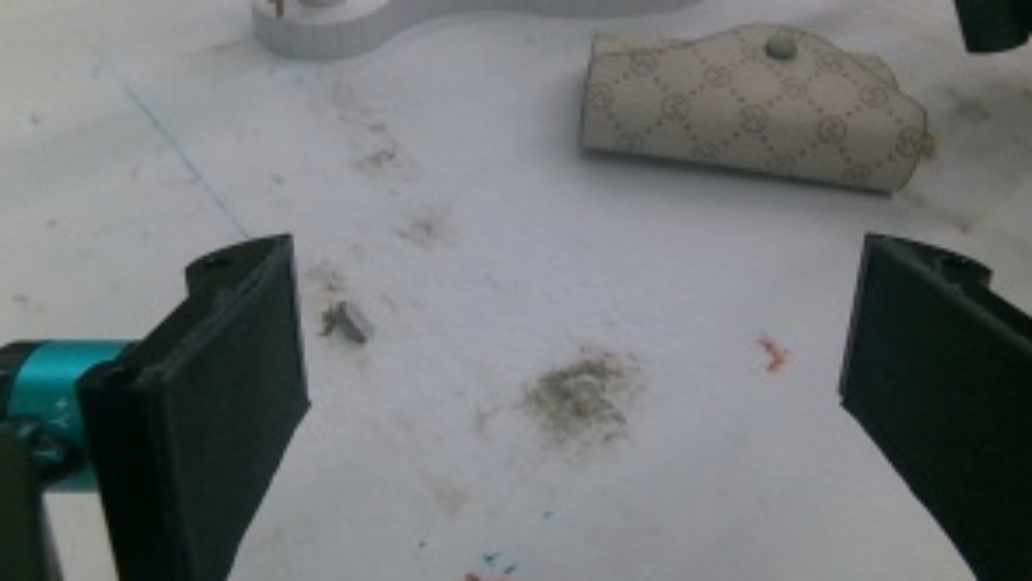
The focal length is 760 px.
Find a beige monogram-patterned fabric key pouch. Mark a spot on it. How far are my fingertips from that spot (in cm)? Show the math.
Where the fingertips would meet: pixel (572, 323), depth ≈ 11.4 cm
Beige monogram-patterned fabric key pouch: pixel (750, 99), depth ≈ 24.1 cm
Forward = object depth - fingertip depth = 24.1 - 11.4 = 12.7 cm
Right of the fingertips ≈ 6.8 cm
Down from the fingertips ≈ -6.3 cm
Total distance = √(forward² + right² + down²) = √(12.7² + 6.8² + (-6.3)²) = 15.7 cm
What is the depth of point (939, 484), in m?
0.086
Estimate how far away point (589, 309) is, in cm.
21.4
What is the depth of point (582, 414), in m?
0.189
